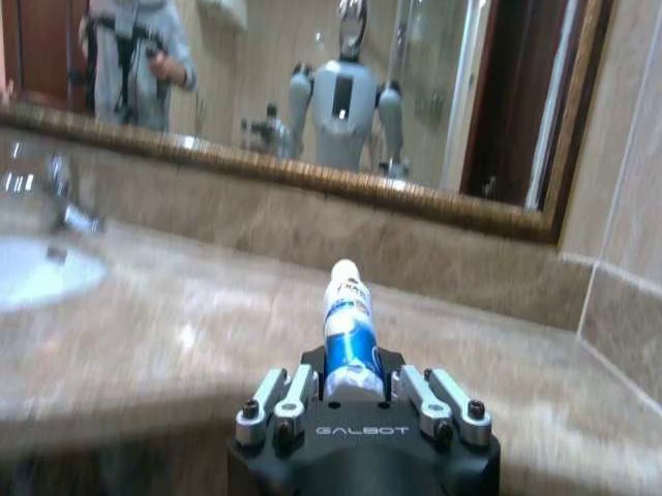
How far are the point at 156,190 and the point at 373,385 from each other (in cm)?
71.7

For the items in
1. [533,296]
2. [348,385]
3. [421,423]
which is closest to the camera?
[421,423]

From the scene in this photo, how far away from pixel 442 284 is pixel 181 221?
57.0 centimetres

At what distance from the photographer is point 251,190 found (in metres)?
0.712

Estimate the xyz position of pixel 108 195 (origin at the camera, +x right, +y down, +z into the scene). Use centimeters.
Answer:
(-50.8, -10.0, 75.5)

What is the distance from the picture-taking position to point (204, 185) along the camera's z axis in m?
0.724

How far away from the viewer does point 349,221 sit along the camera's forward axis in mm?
693

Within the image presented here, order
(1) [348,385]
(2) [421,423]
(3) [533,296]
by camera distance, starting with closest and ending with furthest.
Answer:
(2) [421,423], (1) [348,385], (3) [533,296]

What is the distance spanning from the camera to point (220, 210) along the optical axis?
28.63 inches

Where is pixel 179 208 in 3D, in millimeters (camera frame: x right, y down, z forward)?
(-338, -77, 739)

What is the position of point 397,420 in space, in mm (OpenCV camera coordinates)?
(25, 48, 129)

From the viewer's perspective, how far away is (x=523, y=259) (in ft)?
2.165

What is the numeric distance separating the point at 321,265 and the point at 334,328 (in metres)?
0.506

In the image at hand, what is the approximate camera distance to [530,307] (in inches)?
26.41

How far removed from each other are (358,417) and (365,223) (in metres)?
0.570

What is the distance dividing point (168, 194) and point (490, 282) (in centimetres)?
69.9

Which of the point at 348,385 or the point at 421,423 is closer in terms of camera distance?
the point at 421,423

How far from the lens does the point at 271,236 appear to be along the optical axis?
721 millimetres

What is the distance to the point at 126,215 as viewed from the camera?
2.483 feet

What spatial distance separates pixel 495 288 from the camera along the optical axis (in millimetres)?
676

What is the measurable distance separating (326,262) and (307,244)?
0.162ft

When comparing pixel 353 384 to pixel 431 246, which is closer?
pixel 353 384
